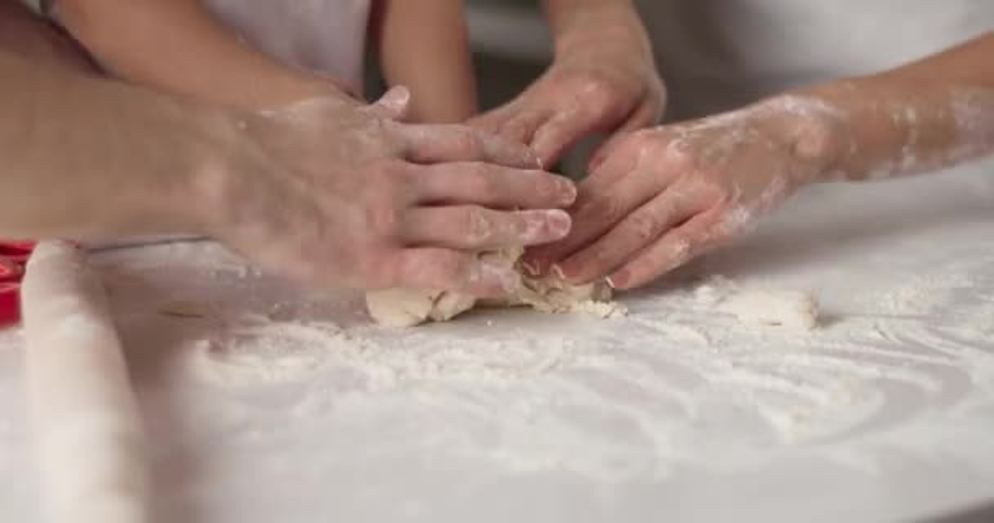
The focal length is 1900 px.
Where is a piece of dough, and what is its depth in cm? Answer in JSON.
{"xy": [458, 304], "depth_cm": 93.8}
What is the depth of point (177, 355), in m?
0.898
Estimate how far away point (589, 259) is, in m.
0.961
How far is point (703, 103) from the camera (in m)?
1.361
